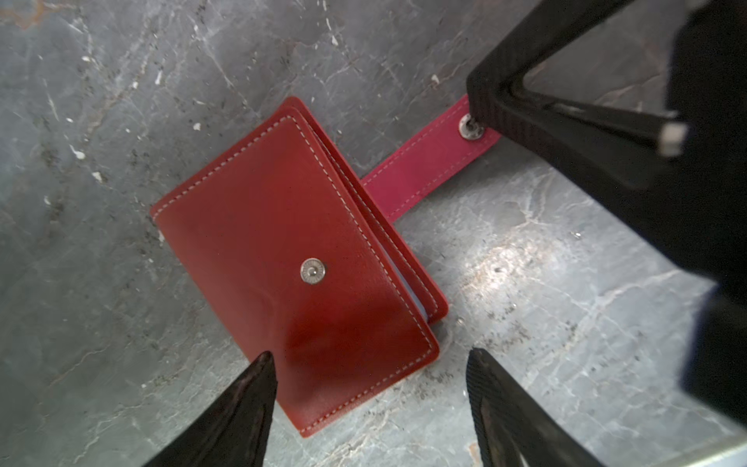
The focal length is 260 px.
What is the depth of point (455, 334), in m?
0.115
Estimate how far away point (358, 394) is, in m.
0.100
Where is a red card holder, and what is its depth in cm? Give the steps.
Pixel: (278, 206)
Opposite edges: (221, 155), (387, 386)
Span in the image = sqrt((387 - 221)^2 + (386 - 155)^2) = 284 px
Actual span ≈ 10.1 cm
Depth = focal length * actual span / span in the image = 260 * 10.1 / 284 = 9.2 cm
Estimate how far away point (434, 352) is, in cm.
9.6
